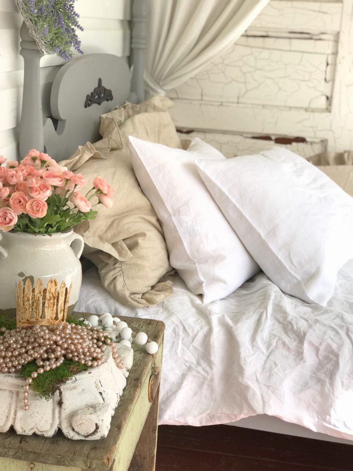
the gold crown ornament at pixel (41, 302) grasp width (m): 0.09
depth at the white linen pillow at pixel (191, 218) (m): 2.18
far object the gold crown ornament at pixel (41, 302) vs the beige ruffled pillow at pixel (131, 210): beige ruffled pillow
